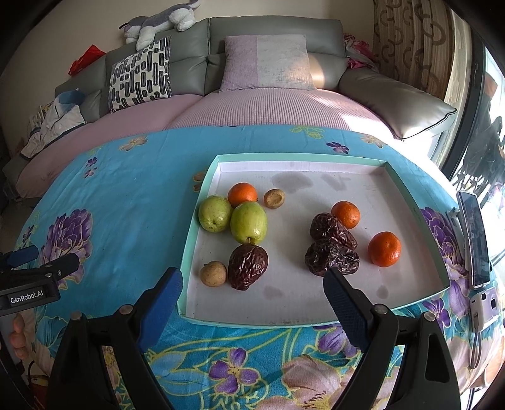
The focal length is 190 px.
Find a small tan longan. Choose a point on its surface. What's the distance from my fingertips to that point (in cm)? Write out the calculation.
Where the fingertips would meet: at (253, 270), depth ≈ 12.9 cm
Small tan longan: at (214, 273), depth ≈ 16.5 cm
Forward = object depth − fingertip depth = 16.5 − 12.9 = 3.6 cm
Right of the fingertips ≈ -3.4 cm
Down from the fingertips ≈ 1.4 cm
Total distance = √(forward² + right² + down²) = √(3.6² + (-3.4)² + 1.4²) = 5.1 cm
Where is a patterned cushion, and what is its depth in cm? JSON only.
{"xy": [140, 73], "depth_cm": 64.4}
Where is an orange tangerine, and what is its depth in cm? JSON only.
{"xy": [346, 213], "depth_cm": 19.6}
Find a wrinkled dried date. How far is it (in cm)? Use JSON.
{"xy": [248, 266], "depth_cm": 16.5}
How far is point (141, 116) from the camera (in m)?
0.594
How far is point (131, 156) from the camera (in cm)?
36.9
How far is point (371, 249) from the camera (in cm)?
17.7
